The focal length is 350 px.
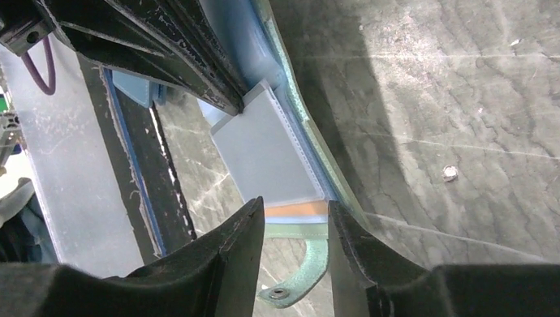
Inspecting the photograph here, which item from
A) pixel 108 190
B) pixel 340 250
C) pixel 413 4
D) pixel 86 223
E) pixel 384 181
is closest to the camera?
pixel 340 250

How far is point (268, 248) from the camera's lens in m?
0.24

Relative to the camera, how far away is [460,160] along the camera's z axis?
13.8 centimetres

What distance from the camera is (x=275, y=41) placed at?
150 mm

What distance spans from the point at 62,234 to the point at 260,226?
2.059 ft

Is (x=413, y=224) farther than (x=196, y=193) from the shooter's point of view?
No

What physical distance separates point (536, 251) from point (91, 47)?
0.21 m

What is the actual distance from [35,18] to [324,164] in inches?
5.44

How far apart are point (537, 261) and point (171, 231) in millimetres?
290

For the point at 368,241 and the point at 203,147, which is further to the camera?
the point at 203,147

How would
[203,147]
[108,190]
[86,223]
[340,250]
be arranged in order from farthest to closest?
[86,223]
[108,190]
[203,147]
[340,250]

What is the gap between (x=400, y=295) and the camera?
0.135ft

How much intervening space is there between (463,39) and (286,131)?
0.08m

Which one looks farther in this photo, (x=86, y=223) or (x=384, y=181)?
(x=86, y=223)

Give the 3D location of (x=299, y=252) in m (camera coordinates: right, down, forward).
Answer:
(0.012, 0.058, 0.218)

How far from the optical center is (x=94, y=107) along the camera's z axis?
1.299 feet

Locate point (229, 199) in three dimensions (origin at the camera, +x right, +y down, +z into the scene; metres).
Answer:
(-0.036, 0.029, 0.259)

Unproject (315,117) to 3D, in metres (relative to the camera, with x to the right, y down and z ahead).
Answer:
(0.019, -0.022, 0.187)

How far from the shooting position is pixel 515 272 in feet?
0.10

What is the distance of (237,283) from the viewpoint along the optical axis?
9.4 cm

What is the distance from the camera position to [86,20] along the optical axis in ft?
0.50

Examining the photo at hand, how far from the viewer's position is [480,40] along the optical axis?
0.12 m

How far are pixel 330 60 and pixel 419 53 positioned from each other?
0.04 m
